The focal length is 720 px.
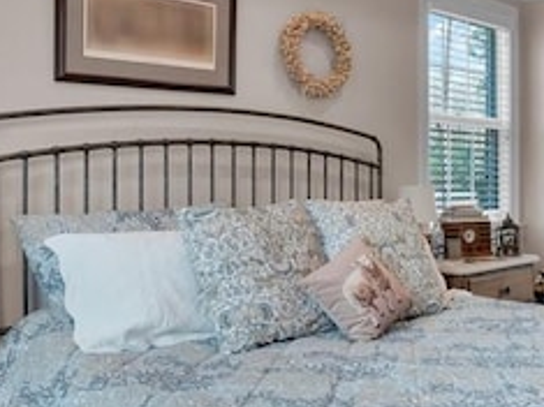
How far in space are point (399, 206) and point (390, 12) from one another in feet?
5.09

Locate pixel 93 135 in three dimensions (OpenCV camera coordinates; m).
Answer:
(-0.69, -0.28, 3.19)

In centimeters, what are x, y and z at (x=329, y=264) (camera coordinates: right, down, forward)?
(22, 22, 259)

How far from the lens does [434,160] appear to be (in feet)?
14.9

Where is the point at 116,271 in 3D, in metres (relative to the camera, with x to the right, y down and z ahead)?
(-0.47, 0.22, 2.48)

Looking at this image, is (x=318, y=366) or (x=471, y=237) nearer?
(x=318, y=366)

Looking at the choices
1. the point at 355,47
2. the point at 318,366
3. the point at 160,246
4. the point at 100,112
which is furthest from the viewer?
the point at 355,47

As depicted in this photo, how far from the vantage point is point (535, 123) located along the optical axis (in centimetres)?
505

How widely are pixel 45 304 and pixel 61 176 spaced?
506mm

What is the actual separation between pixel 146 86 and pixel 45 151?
1.74 feet

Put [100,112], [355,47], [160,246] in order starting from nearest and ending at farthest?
[160,246], [100,112], [355,47]

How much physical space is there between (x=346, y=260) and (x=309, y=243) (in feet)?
0.72

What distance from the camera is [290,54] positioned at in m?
3.72

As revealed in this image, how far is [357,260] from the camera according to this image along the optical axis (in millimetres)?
2567

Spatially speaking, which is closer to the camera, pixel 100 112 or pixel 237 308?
pixel 237 308

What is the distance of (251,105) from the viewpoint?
12.0ft

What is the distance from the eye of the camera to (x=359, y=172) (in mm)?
4070

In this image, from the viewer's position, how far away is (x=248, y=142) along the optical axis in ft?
11.8

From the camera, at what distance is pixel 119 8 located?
3.21 m

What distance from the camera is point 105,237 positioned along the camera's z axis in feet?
8.47

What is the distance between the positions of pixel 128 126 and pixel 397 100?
5.50ft

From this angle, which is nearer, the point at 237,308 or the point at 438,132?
the point at 237,308

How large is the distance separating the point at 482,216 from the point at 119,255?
8.72 ft
